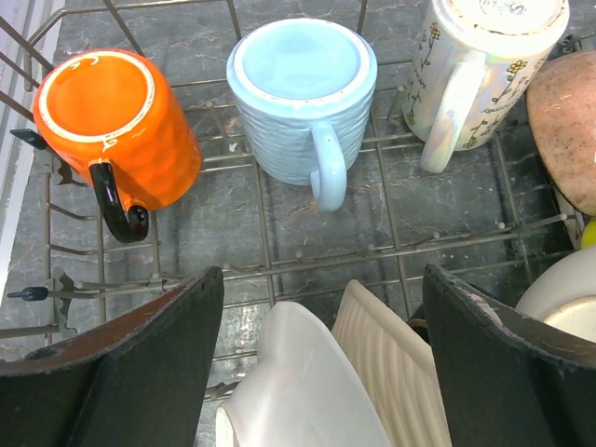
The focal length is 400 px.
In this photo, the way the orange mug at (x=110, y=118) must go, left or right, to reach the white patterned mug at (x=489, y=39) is right.
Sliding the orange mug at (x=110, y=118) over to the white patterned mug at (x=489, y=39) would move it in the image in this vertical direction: up.
